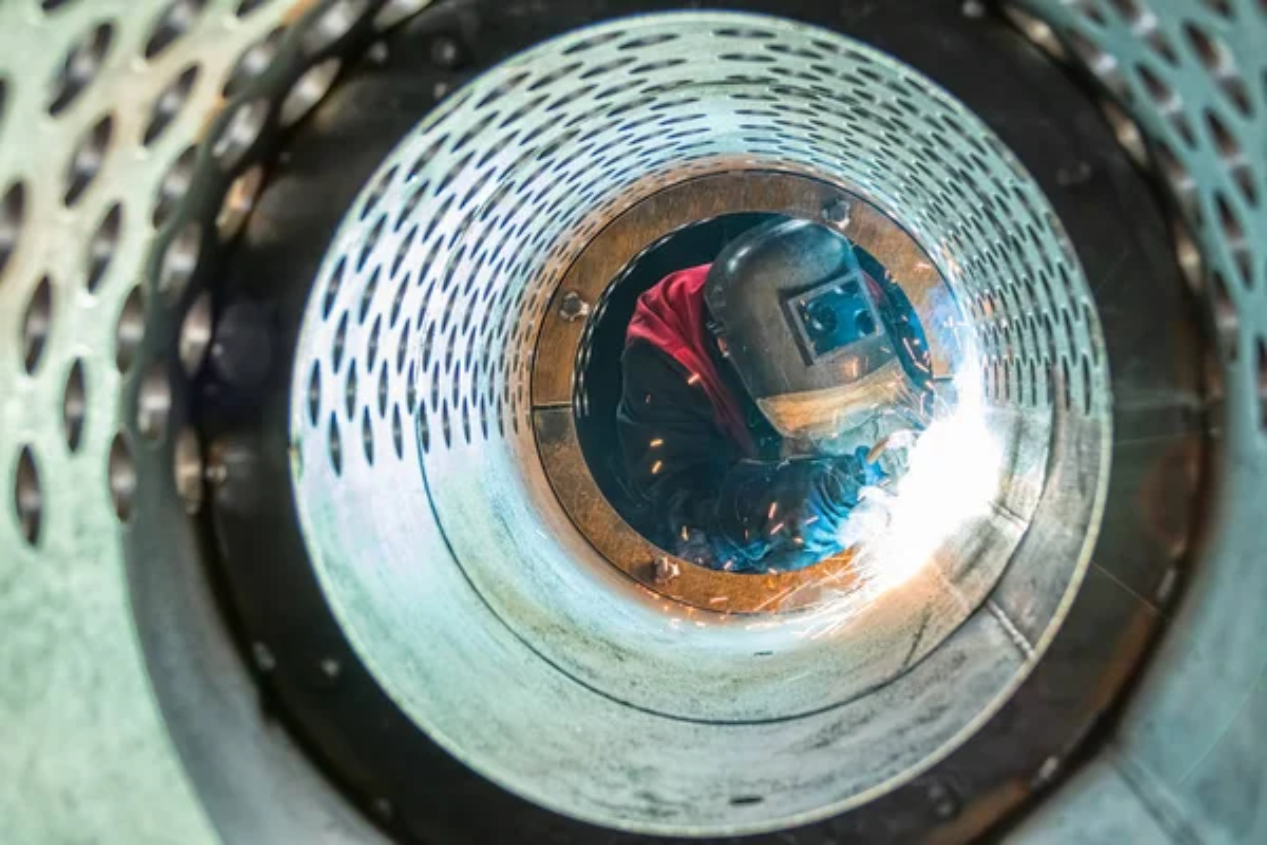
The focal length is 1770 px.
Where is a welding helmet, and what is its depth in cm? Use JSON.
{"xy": [809, 330], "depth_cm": 242.1}
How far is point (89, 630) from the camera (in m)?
1.351
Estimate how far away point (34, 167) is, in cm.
129.0
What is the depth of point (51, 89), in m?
1.278
